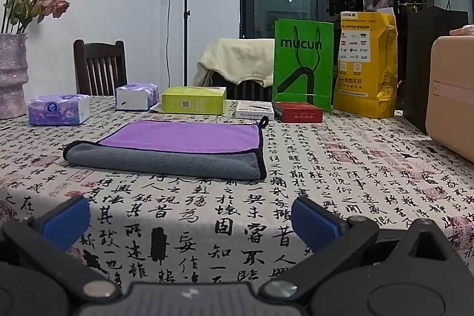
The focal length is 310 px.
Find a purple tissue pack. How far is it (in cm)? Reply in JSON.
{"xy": [50, 110], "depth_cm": 66.3}
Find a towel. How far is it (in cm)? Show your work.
Position in the image: (239, 59)
Opposite edges: (233, 83), (234, 38)
Size in the image = √((234 − 233)² + (83 − 38)²) = 45 px
Actual size ≈ 26.0 cm
Distance = focal length × actual size / size in the image = 310 × 26.0 / 45 = 179.1 cm
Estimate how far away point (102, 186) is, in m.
0.372
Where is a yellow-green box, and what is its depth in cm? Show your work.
Position in the image: (202, 100)
Opposite edges: (162, 100), (225, 101)
Size in the image = √((225 − 162)² + (101 − 100)²) = 63 px
Actual size ≈ 16.6 cm
Distance = focal length × actual size / size in the image = 310 × 16.6 / 63 = 81.7 cm
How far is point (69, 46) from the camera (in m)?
1.200
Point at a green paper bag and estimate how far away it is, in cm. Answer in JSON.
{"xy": [304, 44], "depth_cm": 82.3}
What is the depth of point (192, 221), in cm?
29.8
